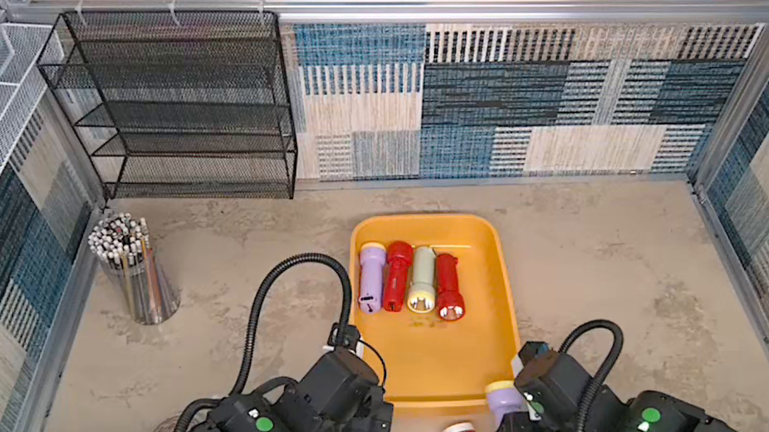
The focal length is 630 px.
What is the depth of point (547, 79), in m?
1.098
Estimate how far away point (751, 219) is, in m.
1.119
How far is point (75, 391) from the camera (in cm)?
96.9
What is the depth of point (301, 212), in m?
1.188
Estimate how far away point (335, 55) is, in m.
1.050
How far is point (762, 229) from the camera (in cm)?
108.4
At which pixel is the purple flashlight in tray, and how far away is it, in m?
(373, 297), 1.013 m
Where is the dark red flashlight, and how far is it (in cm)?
(399, 254), 107.1 cm
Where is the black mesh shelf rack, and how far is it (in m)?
(168, 105), 1.114 m
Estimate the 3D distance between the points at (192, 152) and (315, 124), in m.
0.236
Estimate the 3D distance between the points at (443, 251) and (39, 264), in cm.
68.8
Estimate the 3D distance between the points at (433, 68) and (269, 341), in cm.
53.5
